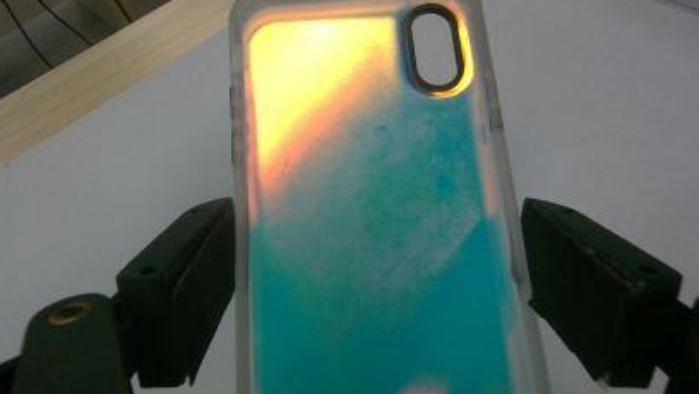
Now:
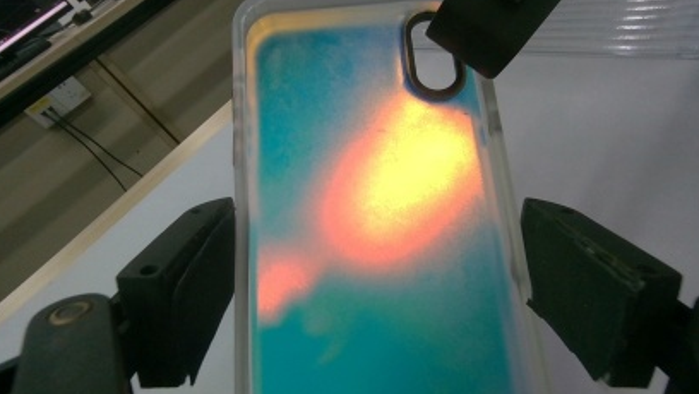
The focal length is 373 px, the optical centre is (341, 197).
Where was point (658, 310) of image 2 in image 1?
on the gripper
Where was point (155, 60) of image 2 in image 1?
out of view
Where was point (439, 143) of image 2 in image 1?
moved
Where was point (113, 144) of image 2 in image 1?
out of view
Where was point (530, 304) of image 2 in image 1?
on the gripper
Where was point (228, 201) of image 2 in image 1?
on the gripper
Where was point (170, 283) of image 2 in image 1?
on the gripper
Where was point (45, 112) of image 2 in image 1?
out of view
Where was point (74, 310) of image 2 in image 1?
on the gripper
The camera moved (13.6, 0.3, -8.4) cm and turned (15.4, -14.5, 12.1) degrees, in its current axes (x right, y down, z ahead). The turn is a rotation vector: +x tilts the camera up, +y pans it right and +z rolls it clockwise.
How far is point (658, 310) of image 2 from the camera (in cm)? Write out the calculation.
Match in image 1: it moves with the camera, so can't triangulate
Depth ≈ 6.0 cm
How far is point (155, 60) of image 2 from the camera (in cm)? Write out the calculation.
Match in image 1: out of view, so can't triangulate
Depth ≈ 132.2 cm
